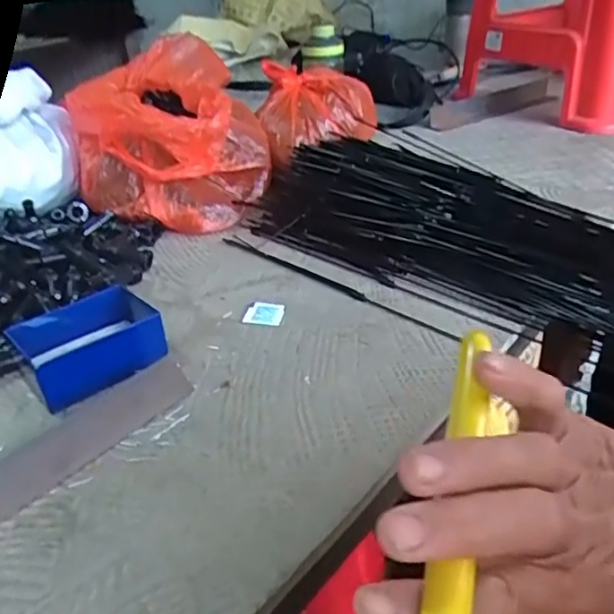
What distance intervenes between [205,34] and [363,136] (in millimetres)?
1597

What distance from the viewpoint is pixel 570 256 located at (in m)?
0.600

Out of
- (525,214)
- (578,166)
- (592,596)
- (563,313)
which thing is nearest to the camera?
(592,596)

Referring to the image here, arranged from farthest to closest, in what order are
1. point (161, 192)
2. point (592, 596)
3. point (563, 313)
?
point (161, 192) > point (563, 313) > point (592, 596)

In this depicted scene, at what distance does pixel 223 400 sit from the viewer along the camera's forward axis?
0.483 m

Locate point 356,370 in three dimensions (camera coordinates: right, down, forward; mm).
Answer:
(42, 53, 506)

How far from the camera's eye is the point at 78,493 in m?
0.405

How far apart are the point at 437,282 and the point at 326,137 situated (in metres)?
0.396

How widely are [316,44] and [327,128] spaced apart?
30.3cm

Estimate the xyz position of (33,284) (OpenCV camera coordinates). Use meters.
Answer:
(-0.292, -0.024, 0.645)

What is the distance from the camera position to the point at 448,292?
0.593 metres

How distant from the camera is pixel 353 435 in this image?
43.0 centimetres

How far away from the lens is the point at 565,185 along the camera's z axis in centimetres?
84.4

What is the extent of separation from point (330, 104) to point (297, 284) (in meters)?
0.397

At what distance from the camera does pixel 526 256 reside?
0.605 metres

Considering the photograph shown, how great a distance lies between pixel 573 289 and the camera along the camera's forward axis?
1.834 ft

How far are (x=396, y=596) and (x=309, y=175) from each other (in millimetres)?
671

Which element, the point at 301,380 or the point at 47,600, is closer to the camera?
the point at 47,600

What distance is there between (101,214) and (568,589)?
744 mm

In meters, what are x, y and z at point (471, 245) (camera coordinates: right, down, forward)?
(0.171, -0.064, 0.629)

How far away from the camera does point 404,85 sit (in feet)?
4.706

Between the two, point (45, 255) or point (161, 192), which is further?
point (161, 192)

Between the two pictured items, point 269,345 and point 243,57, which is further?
point 243,57
